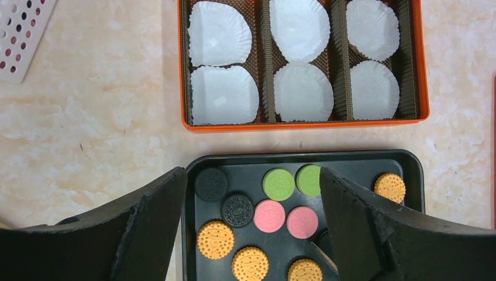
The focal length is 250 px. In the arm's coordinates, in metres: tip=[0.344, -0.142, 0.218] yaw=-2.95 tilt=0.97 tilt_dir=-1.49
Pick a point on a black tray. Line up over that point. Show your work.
Black tray: pixel (245, 170)
Spot straight below the gripper: (228, 168)
Gap right in the picture ≈ 0.024 m
Gap up in the picture ≈ -0.002 m
Picture right, in the arm's axes = (cos(yaw), sin(yaw)) = (cos(-2.95), sin(-2.95)) = (-0.982, -0.190)
Picture up, in the arm's axes = (-sin(yaw), cos(yaw)) = (0.190, -0.982)
Move = gap right × picture right + gap up × picture up = 0.024 × (-0.982, -0.190) + (-0.002) × (0.190, -0.982) = (-0.024, -0.003) m
New position = tip + move = (0.344, -0.142) + (-0.024, -0.003) = (0.320, -0.145) m
Length of the move = √((-0.024)² + (-0.003)²) = 0.024 m
Lined up to begin with (within 0.02 m)? 0.024 ≥ 0.02, so no
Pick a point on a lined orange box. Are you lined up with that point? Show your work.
Lined orange box: pixel (304, 124)
Spot straight below the gripper: (228, 168)
Gap right in the picture ≈ 0.087 m
Gap up in the picture ≈ 0.053 m
Picture right, in the arm's axes = (cos(yaw), sin(yaw)) = (cos(-2.95), sin(-2.95)) = (-0.982, -0.190)
Picture up, in the arm's axes = (-sin(yaw), cos(yaw)) = (0.190, -0.982)
Move = gap right × picture right + gap up × picture up = 0.087 × (-0.982, -0.190) + 0.053 × (0.190, -0.982) = (-0.075, -0.069) m
New position = tip + move = (0.344, -0.142) + (-0.075, -0.069) = (0.269, -0.211) m
Length of the move = √((-0.075)² + (-0.069)²) = 0.102 m
Lined up (within 0.02 m)? 0.102 ≥ 0.02, so no
